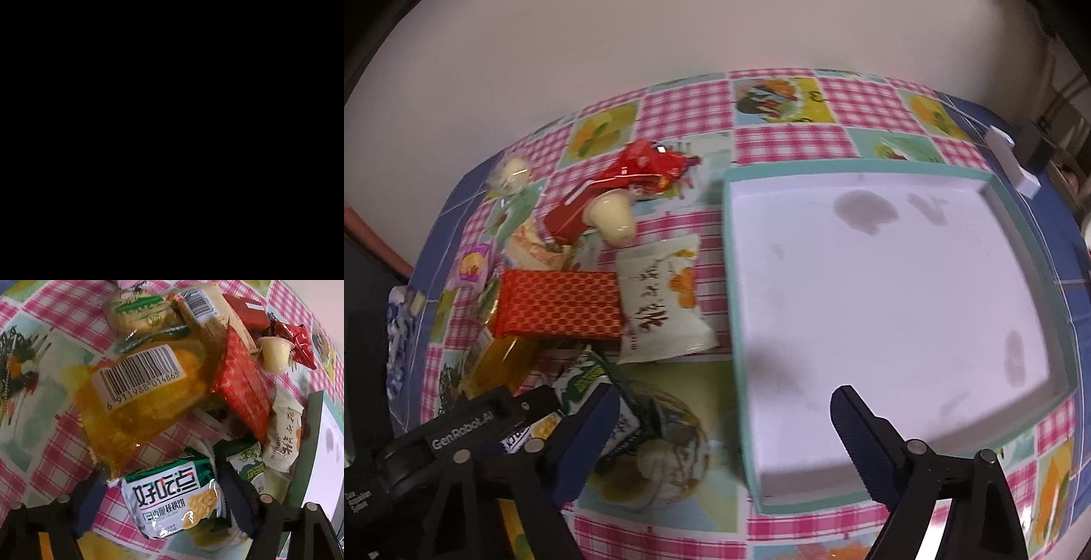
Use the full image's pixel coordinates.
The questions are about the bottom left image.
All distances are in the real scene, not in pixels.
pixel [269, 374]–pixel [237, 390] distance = 11.2 centimeters
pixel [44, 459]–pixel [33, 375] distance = 7.0 centimeters
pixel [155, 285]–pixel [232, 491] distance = 20.7 centimeters
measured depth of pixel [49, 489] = 10.2 centimeters
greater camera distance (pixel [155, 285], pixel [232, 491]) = pixel [155, 285]
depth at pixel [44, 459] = 10.4 centimeters
